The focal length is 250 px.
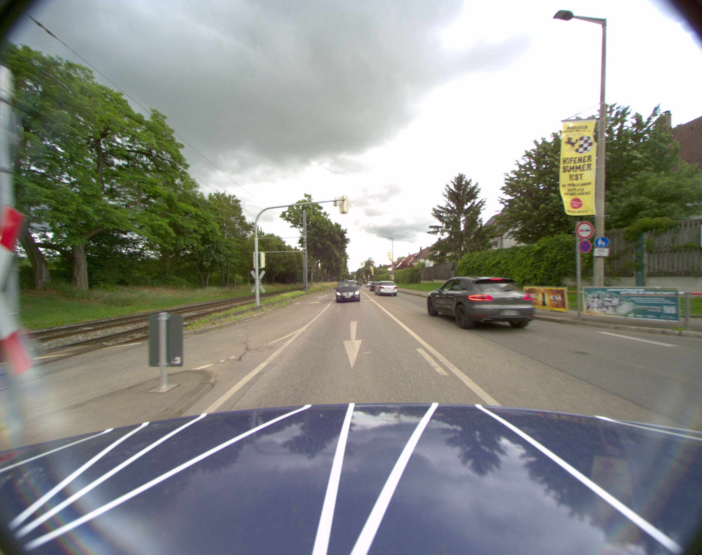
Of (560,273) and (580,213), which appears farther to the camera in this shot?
(560,273)

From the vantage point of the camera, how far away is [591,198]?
9594mm

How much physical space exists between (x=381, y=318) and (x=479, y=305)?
4.49 m

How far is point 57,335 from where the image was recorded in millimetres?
10085

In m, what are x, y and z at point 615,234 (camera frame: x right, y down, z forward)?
(11.53, -1.98, 10.80)

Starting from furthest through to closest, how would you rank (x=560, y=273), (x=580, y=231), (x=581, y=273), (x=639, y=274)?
(x=560, y=273)
(x=581, y=273)
(x=639, y=274)
(x=580, y=231)

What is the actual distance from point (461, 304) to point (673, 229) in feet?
30.8

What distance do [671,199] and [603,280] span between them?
6321mm

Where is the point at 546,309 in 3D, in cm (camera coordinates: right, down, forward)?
(428, 64, 544)

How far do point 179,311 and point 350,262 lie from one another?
55.7 meters

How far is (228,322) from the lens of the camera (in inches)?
397

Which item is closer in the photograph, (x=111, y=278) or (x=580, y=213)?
(x=580, y=213)

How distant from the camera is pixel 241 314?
1123 cm

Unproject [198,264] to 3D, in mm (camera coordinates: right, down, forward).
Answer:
(-20006, -2044, 32149)

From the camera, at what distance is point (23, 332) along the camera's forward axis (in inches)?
387

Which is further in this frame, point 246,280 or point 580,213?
point 246,280

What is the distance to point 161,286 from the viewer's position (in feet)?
81.0

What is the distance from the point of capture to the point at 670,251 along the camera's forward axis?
9350mm

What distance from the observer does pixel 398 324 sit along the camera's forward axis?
8845mm

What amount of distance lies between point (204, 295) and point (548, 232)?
98.6ft

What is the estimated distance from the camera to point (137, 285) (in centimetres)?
2227

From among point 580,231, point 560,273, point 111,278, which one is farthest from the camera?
point 111,278

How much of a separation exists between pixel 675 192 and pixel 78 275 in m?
36.0
